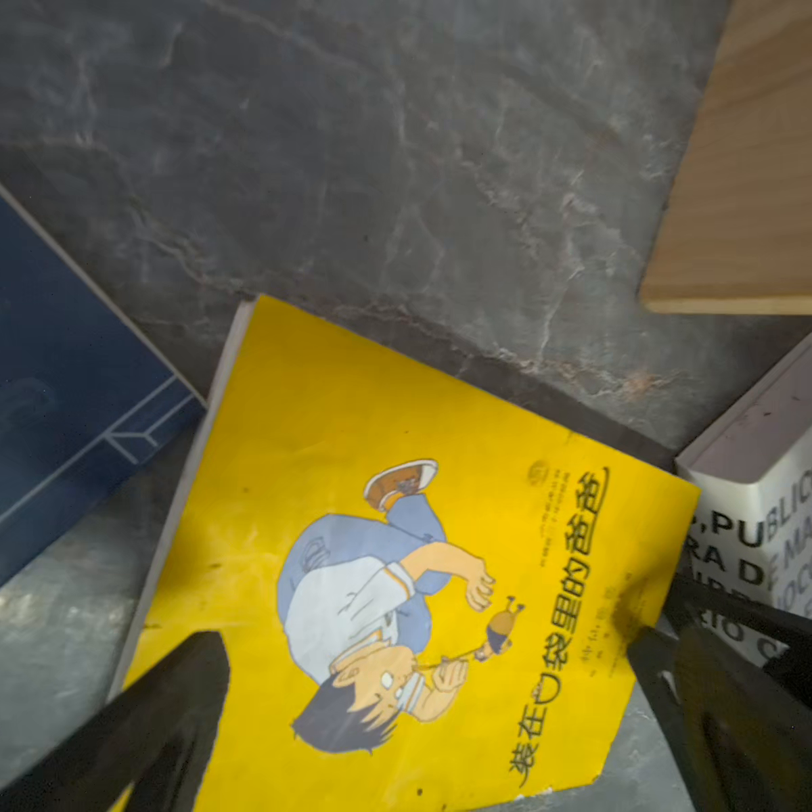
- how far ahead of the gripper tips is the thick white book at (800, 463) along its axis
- approximately 12.0 cm
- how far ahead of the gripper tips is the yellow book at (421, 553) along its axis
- approximately 4.8 cm
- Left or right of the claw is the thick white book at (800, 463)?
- right
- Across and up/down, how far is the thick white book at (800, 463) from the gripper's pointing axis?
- right 17.5 cm, down 3.6 cm
